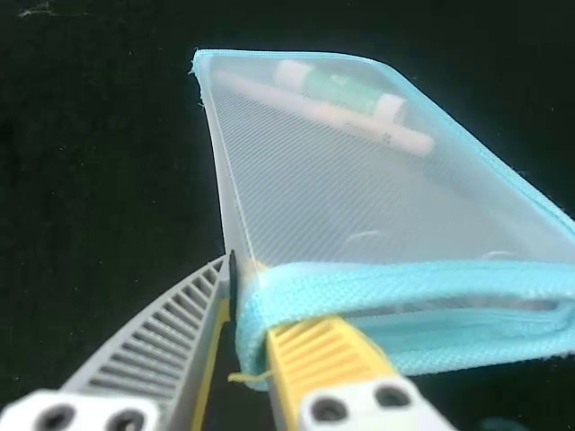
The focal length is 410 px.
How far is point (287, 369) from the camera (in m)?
0.09
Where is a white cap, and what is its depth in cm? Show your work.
Pixel: (290, 75)
Edge pixels: (277, 69), (304, 79)
Apparent size = sqrt((304 - 277)^2 + (79 - 69)^2) = 29 px
Actual size ≈ 1.8 cm
Distance = focal length * actual size / apparent size = 410 * 1.8 / 29 = 25.4 cm
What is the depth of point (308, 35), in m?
0.29
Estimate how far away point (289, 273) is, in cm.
11.7
